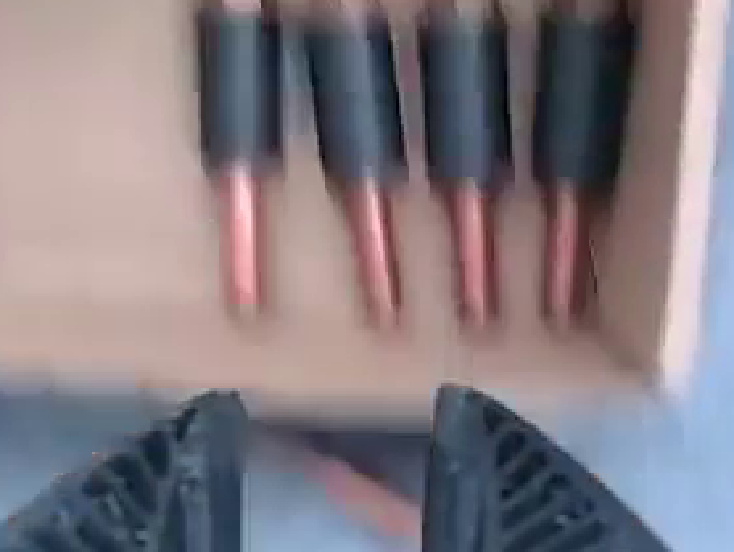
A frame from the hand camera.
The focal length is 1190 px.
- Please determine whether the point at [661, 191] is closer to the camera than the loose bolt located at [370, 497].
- Yes
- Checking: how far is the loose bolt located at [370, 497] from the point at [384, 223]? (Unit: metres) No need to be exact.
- Around 0.06m, point to point.
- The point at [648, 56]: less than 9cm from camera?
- No
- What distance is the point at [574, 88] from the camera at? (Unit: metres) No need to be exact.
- 0.23m, roughly.
